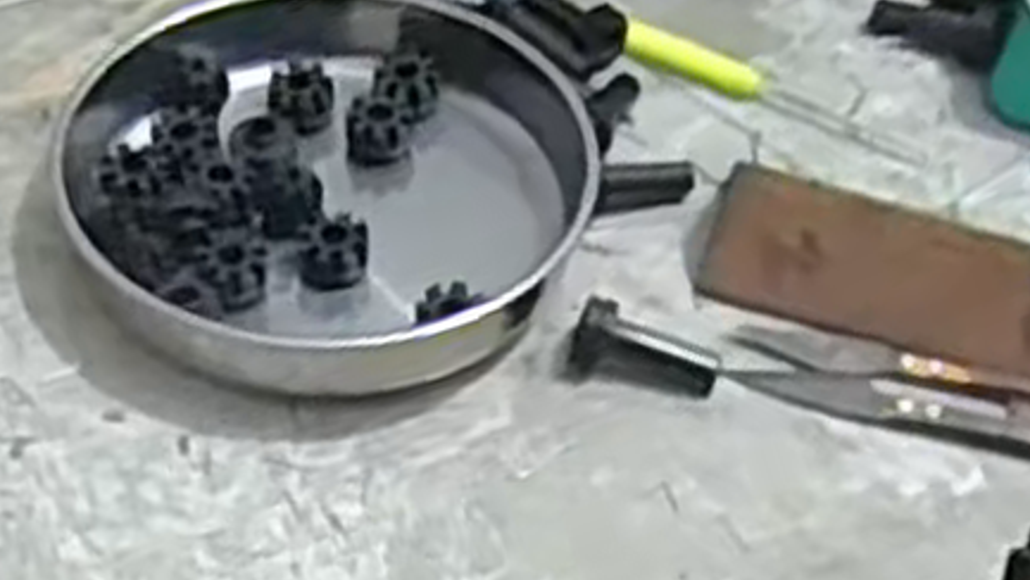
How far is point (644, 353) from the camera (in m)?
0.45
